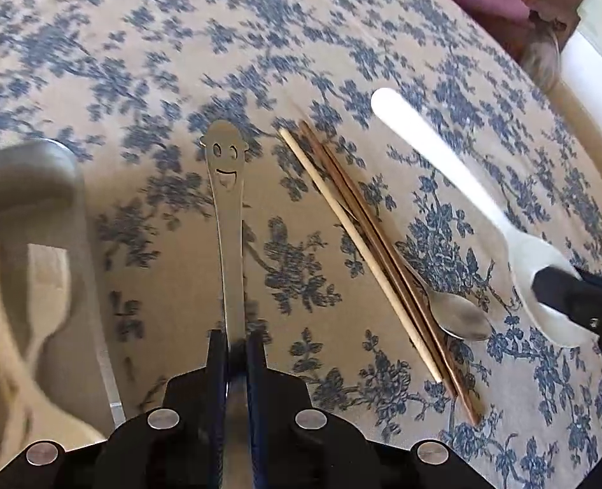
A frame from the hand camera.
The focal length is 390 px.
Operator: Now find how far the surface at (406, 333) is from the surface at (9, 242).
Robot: roughly 24 cm
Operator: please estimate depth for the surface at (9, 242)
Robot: roughly 18 cm
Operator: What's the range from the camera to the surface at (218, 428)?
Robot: roughly 8 cm
